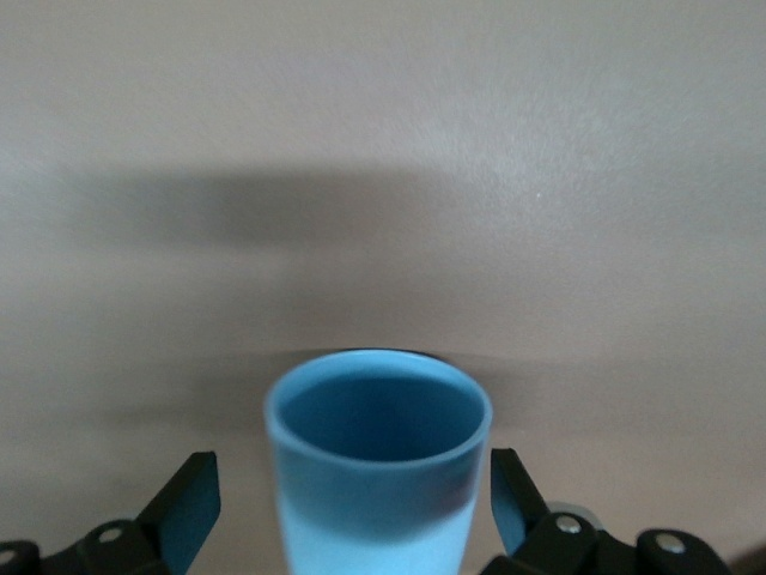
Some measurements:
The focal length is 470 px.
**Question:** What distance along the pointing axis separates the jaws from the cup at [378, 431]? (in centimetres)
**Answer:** Only counting the approach direction, the cup at [378, 431] is forward of the fingertip plane by 2.8 centimetres.

